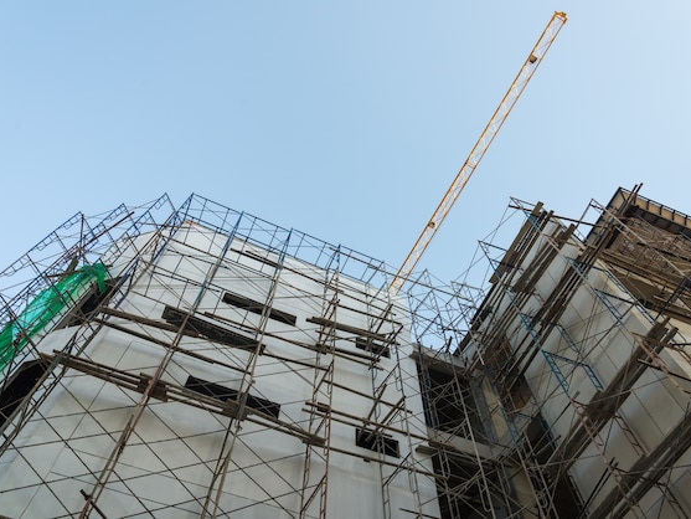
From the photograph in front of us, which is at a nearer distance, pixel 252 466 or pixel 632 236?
pixel 252 466

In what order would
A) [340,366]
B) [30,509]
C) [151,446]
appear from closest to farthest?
[30,509], [151,446], [340,366]

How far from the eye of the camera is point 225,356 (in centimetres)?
1329

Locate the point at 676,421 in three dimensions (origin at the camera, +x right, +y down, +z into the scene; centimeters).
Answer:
(662, 324, 1034)

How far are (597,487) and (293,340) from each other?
8.28m

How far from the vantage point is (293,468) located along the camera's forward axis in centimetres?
1138

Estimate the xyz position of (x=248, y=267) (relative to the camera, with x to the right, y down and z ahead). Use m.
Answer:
(-3.39, 0.29, 18.05)

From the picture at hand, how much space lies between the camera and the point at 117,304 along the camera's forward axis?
1301cm

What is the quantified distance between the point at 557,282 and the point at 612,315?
3.01 metres

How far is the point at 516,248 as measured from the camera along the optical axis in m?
18.6

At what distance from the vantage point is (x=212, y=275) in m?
15.5

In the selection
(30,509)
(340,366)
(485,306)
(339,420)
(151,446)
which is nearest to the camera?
(30,509)

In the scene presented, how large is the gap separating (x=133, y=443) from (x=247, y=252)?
31.4ft

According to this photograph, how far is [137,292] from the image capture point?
541 inches

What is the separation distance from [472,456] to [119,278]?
10707 mm

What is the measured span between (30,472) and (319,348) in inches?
306

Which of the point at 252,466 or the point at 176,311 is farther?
the point at 176,311

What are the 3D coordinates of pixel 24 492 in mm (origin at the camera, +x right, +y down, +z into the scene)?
(-5353, 3876, 8573)

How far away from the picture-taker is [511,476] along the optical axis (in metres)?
13.5

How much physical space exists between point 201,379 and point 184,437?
6.03 ft

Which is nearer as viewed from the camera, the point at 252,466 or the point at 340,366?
the point at 252,466

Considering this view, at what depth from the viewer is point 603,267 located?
14927 mm

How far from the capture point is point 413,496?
1215cm
